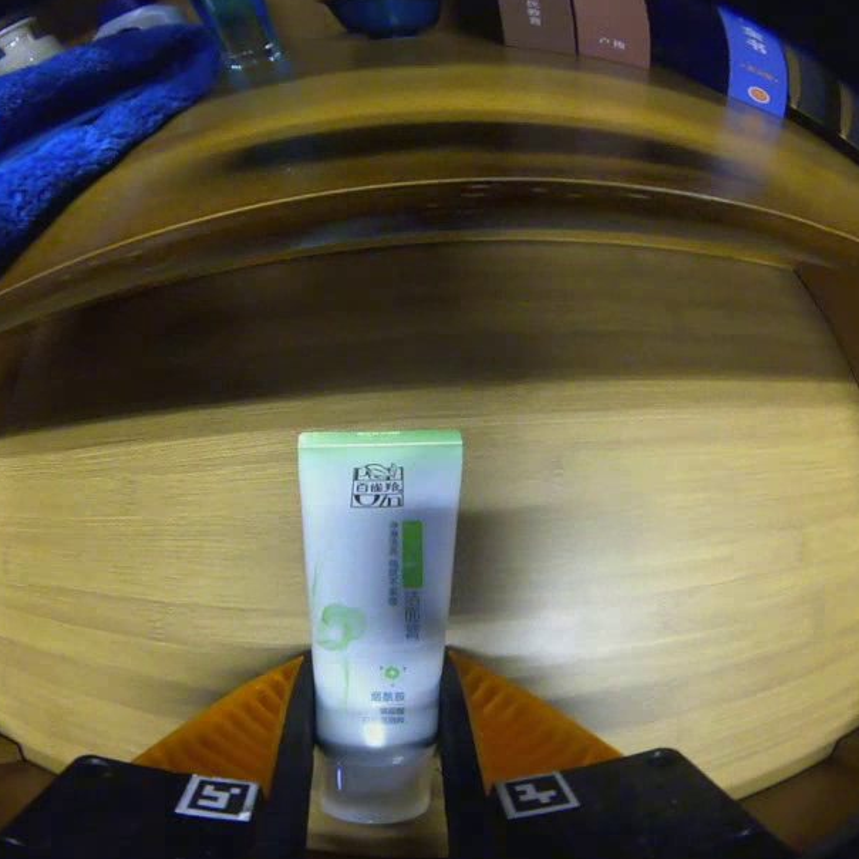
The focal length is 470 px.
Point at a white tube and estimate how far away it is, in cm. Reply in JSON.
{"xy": [379, 475], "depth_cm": 10.2}
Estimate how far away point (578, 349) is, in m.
0.182
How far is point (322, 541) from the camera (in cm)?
10.5
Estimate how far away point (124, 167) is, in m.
0.086
